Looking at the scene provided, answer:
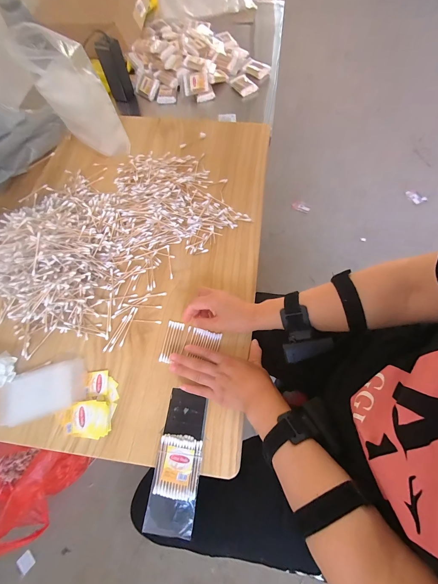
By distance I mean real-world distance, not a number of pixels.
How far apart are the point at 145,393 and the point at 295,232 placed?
1.019 meters

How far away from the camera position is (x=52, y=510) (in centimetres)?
74.9

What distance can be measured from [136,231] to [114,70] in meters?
0.608

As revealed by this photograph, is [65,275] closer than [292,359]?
No

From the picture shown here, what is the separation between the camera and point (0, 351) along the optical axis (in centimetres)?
44.2

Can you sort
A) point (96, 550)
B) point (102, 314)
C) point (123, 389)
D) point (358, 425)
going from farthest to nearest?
1. point (96, 550)
2. point (102, 314)
3. point (123, 389)
4. point (358, 425)

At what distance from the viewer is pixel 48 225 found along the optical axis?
44.5 cm

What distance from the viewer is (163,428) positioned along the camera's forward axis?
0.376 m

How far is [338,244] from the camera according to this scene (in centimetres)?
115.1

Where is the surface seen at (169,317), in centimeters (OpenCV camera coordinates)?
(-8.9, 4.8, 45.4)

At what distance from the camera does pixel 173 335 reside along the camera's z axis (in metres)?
0.439

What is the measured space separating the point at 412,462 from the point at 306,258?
1.003 metres

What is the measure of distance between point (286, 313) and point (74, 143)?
0.701 metres

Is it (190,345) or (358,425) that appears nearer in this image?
(358,425)

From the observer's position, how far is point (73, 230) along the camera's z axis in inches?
18.65

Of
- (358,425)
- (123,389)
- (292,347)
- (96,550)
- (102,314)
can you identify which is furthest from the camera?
(96,550)

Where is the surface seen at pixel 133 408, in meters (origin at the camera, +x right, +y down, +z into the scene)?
(-0.136, 0.189, 0.396)

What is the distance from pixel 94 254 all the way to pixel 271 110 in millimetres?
775

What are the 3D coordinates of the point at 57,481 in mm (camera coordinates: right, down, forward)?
(-506, 596, 769)

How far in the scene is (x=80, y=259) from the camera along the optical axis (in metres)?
0.468

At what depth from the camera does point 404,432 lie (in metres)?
0.199

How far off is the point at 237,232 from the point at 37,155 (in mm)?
505
